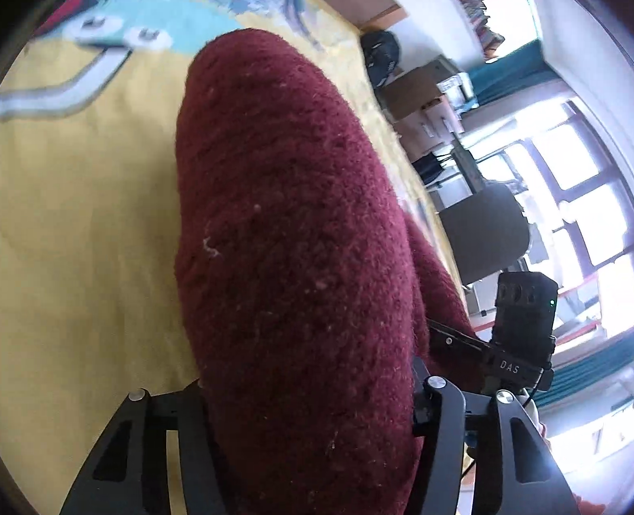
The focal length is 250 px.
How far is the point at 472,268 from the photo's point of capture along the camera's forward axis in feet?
3.535

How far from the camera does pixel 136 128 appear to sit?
0.400 ft

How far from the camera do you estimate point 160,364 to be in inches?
3.80

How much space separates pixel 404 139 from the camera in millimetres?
1600

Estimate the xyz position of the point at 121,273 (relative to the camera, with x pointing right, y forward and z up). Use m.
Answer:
(-0.099, 0.097, -0.007)

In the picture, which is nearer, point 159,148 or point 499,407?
point 499,407

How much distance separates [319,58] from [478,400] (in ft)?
2.625

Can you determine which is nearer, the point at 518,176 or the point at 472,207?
the point at 472,207

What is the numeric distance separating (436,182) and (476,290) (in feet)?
3.086

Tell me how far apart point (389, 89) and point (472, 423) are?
2.063 metres

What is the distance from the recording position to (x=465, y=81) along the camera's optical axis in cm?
119.3

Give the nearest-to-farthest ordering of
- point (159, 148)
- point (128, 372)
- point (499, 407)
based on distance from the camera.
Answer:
point (499, 407) → point (128, 372) → point (159, 148)

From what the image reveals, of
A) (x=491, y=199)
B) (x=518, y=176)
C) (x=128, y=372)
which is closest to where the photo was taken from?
(x=128, y=372)

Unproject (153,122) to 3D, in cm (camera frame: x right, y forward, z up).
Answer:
(-12.0, 13.3, 10.1)

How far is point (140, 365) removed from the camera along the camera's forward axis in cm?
8.8

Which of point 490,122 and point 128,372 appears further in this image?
point 490,122

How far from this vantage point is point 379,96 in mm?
1480

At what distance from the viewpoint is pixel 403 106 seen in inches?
56.60

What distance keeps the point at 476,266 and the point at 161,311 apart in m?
1.301

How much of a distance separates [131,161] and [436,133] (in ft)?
6.350

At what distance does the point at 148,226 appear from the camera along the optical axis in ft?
0.382

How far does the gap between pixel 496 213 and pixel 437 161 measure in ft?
2.458

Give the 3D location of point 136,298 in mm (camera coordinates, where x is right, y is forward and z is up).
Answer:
(-91, 100, -19)
